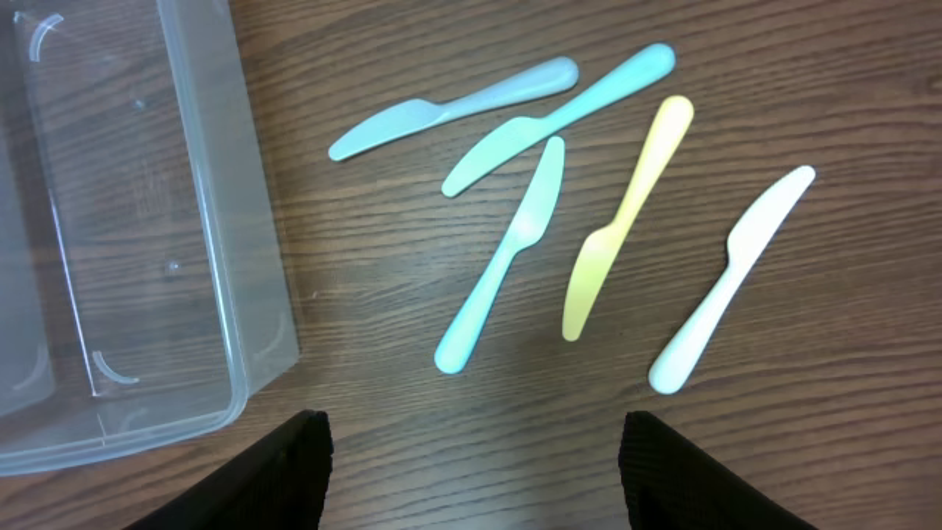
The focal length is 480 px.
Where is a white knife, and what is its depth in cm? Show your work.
Location: (760, 221)
Edge pixels: (656, 389), (794, 170)
Apparent span = √((794 − 656)² + (389 − 170)²) = 259 px
Real span ≈ 16.7 cm
Depth = focal length × real span / apparent span = 480 × 16.7 / 259 = 30.9 cm
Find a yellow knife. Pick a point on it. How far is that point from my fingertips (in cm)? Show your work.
Where the fingertips would meet: pixel (465, 438), depth ≈ 9.5 cm
Yellow knife: pixel (674, 112), depth ≈ 30.7 cm
Forward = object depth − fingertip depth = 30.7 − 9.5 = 21.2 cm
Right of the fingertips ≈ 13.5 cm
Down from the fingertips ≈ -13.2 cm
Distance = √(forward² + right² + down²) = √(21.2² + 13.5² + (-13.2)²) = 28.4 cm
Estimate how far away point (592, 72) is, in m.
0.32
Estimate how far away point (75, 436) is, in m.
0.28
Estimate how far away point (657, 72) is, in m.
0.31
